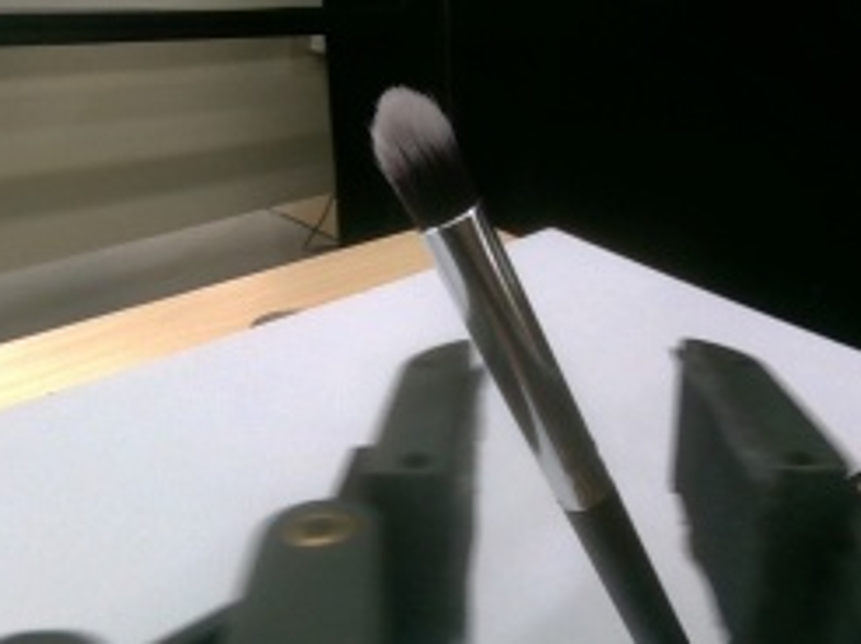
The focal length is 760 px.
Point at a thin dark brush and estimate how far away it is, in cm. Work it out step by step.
Position in the image: (418, 155)
Opposite edges: (394, 87), (443, 222)
Span in the image = sqrt((443 - 394)^2 + (222 - 87)^2) = 144 px
Physical span: about 1.4 cm
Distance from the camera = focal length * physical span / span in the image = 760 * 1.4 / 144 = 7.4 cm
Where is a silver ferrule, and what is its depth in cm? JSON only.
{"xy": [463, 243], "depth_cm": 8.1}
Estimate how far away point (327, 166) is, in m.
1.860
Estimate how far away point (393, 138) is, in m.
0.076
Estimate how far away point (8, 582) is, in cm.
27.7
